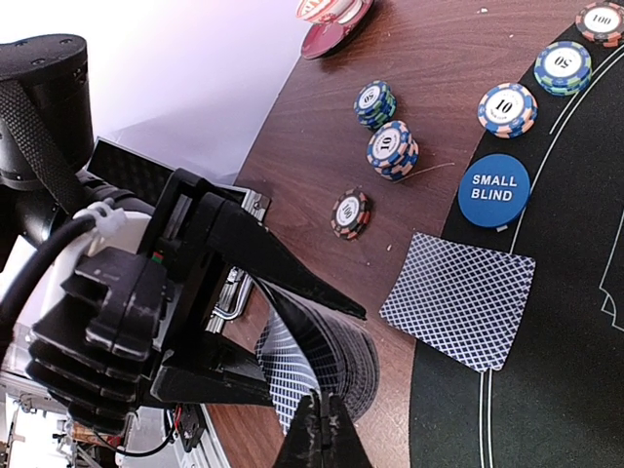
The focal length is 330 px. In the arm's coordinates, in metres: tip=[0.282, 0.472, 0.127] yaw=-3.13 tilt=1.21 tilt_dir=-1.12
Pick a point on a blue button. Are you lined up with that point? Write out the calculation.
Blue button: at (494, 187)
Spot straight below the gripper: (469, 402)
Offset right in the image ≈ 0.049 m
Offset up in the image ≈ 0.113 m
Image right, in the arm's axes = (cos(yaw), sin(yaw)) = (cos(-3.13), sin(-3.13)) = (-1.000, -0.012)
Image up, in the arm's axes = (-sin(yaw), cos(yaw)) = (0.012, -1.000)
Move = offset right × image right + offset up × image up = 0.049 × (-1.000, -0.012) + 0.113 × (0.012, -1.000) = (-0.048, -0.114) m
New position = tip + move = (0.282, 0.472) + (-0.048, -0.114) = (0.234, 0.358) m
Length of the move = √((-0.048)² + (-0.114)²) = 0.124 m
Lined up (within 0.02 m)? 0.124 ≥ 0.02, so no
